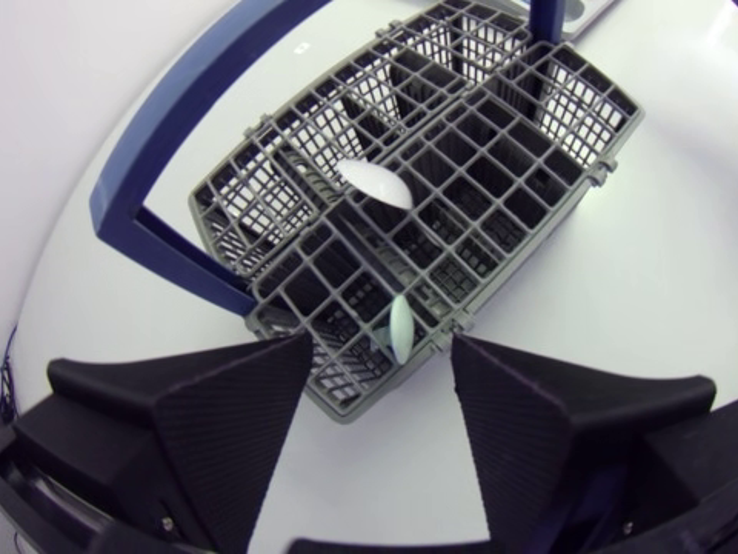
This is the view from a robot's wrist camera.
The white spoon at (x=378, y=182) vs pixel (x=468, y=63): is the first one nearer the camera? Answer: yes
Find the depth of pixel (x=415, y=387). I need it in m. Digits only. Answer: 0.240
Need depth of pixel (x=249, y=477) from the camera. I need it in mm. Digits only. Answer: 73
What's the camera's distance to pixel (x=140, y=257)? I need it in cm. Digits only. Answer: 8.3
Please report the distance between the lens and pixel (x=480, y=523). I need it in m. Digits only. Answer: 0.203
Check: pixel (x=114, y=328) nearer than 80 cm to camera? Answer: yes
